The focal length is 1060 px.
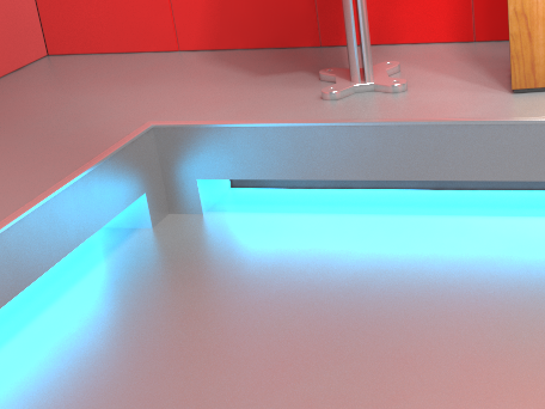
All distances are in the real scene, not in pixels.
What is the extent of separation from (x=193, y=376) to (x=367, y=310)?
0.40 meters

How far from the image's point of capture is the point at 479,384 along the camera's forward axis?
1874mm

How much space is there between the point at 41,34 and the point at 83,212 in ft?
4.68

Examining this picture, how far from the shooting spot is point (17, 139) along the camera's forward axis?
9.35 ft

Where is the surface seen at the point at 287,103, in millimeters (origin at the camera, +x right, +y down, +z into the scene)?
(42, -268, 2846)

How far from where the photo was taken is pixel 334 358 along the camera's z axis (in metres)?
2.04

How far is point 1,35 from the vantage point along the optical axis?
356 centimetres

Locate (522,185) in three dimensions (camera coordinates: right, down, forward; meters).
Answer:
(0.65, -0.05, 2.72)

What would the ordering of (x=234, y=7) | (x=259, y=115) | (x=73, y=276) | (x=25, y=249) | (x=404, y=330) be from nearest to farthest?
(x=404, y=330) < (x=25, y=249) < (x=73, y=276) < (x=259, y=115) < (x=234, y=7)

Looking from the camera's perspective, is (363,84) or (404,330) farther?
(363,84)

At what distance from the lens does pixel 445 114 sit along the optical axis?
2.58 meters

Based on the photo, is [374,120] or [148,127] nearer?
[374,120]

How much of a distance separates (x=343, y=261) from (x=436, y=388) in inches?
24.5

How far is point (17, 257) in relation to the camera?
228cm

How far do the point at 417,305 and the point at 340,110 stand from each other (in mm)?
704

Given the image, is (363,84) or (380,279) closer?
(380,279)

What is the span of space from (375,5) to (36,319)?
4.95ft

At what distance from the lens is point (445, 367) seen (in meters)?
1.95

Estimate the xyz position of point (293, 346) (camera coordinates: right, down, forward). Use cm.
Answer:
(4, 28, 211)

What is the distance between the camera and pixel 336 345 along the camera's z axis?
2.09 meters

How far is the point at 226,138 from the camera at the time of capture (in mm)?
2752

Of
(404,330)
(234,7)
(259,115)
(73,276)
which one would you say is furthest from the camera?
(234,7)

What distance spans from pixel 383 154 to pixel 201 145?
0.49 meters
